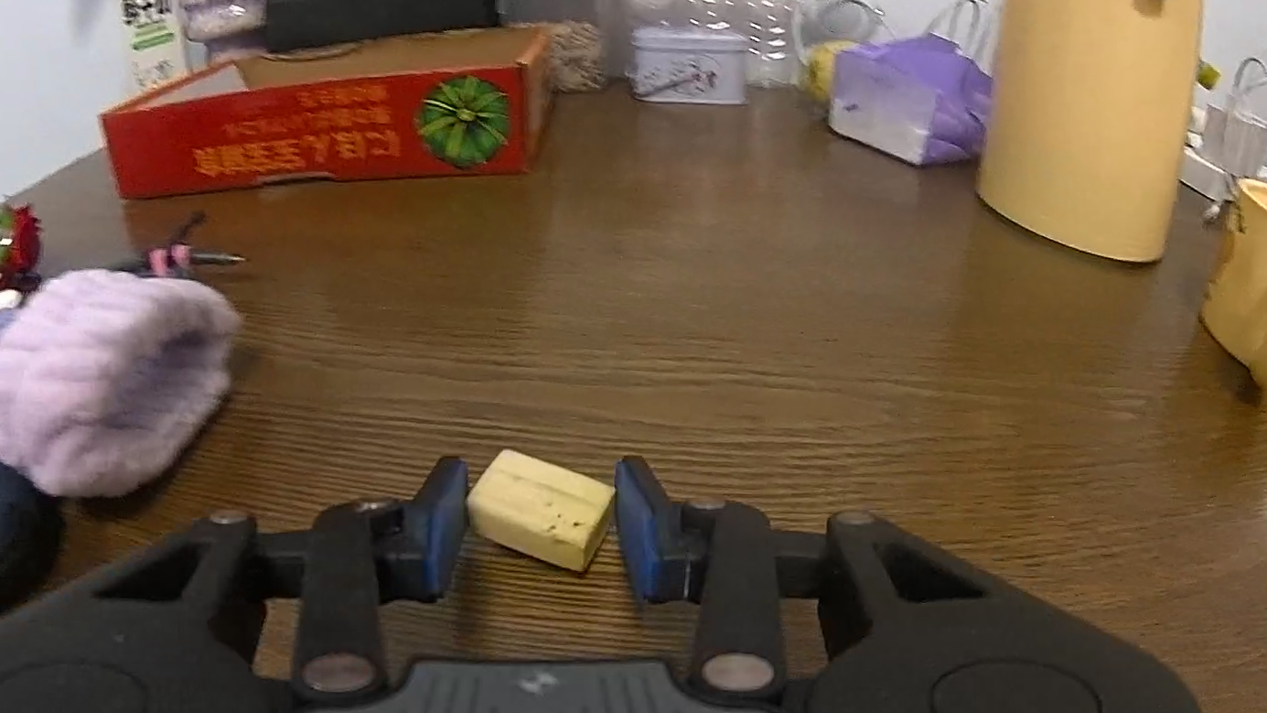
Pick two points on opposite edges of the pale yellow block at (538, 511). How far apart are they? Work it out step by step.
Actual size: about 2.2 cm
Edge pixels: (526, 555), (553, 463)
Apparent size = sqrt((553 - 526)^2 + (555 - 463)^2) = 96 px
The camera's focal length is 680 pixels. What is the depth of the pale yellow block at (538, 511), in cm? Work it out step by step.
Depth = focal length * actual size / apparent size = 680 * 2.2 / 96 = 15.6 cm
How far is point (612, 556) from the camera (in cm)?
15.5
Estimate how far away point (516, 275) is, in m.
0.307
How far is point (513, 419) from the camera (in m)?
0.219
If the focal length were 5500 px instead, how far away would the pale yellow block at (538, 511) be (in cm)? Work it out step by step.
Depth = focal length * actual size / apparent size = 5500 * 2.2 / 96 = 126.0 cm
